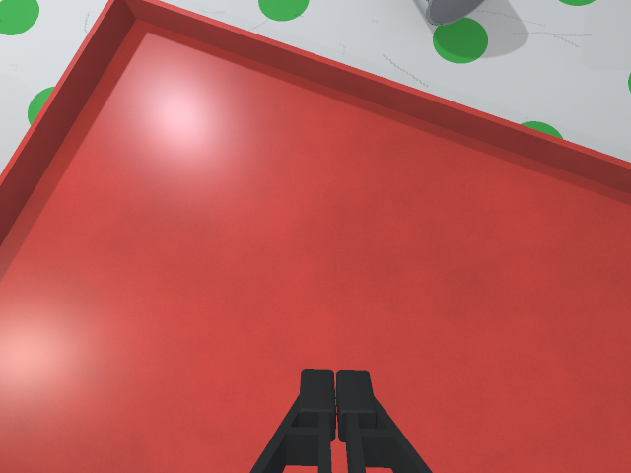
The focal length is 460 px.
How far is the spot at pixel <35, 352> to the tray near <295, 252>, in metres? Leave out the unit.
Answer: 0.107
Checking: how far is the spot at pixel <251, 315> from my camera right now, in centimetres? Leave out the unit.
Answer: 17.6
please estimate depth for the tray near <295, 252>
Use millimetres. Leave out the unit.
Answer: 181
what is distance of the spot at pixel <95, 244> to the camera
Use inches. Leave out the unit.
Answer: 7.4
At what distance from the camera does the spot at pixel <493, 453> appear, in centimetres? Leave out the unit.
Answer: 15.9
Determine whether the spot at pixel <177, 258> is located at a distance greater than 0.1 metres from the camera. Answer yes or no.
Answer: yes
